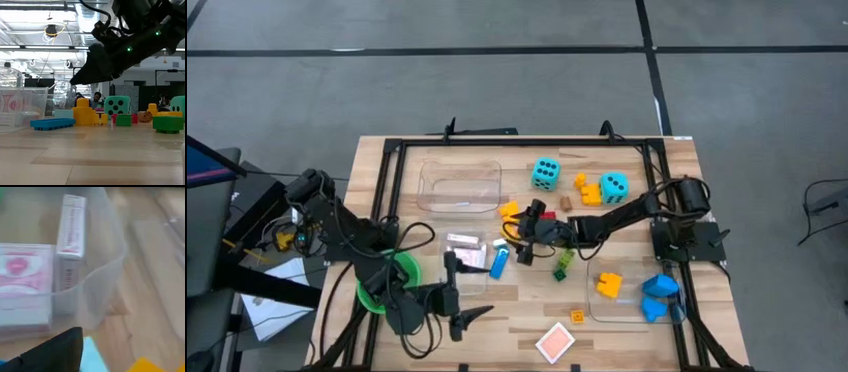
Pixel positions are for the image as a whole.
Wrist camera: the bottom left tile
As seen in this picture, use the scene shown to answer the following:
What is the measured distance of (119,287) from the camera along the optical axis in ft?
0.852

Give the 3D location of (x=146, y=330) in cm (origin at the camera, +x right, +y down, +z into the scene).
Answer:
(5.1, 4.8, 22.1)

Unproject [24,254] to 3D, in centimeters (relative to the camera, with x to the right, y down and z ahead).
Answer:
(-6.5, -2.4, 25.5)

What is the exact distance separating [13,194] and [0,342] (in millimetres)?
205

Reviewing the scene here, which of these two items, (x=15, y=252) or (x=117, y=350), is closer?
(x=117, y=350)

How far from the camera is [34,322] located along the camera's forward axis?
199mm

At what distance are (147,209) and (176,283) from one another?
0.168 m

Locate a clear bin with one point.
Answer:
(90, 303)

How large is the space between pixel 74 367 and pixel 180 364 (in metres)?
0.135

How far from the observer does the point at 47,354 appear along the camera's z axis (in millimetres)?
78

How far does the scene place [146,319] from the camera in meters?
0.230

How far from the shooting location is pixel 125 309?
238 millimetres

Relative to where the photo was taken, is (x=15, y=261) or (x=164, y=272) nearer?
(x=15, y=261)

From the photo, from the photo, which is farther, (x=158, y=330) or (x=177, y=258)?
(x=177, y=258)

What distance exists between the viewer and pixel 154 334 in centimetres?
21.7

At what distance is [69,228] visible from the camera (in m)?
0.204

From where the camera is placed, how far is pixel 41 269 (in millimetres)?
240

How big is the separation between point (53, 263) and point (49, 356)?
176mm
